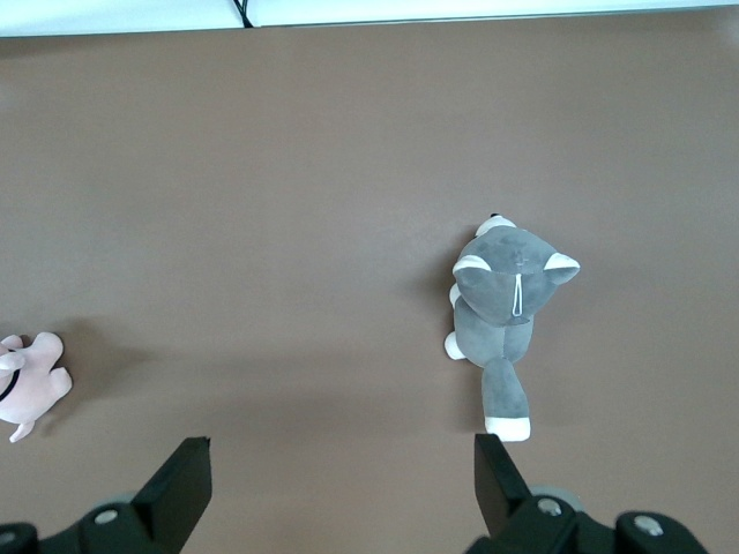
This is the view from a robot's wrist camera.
**Estimate the camera's range to pixel (x=581, y=368).**
63.7 cm

**need distance pixel (x=686, y=362) to pixel (x=349, y=446)**
49.9 cm

**depth of pixel (x=183, y=223)**
64.1 cm

**In this picture, how far from the camera is pixel (x=349, y=446)?**
63.8 cm

**If I'm looking through this camera, how far away is pixel (x=686, y=362)?**
63.7 cm

**Quick one: depth of pixel (x=255, y=398)?**
63.9 cm

**From the camera, how far is pixel (x=240, y=389)?**
63.9 cm

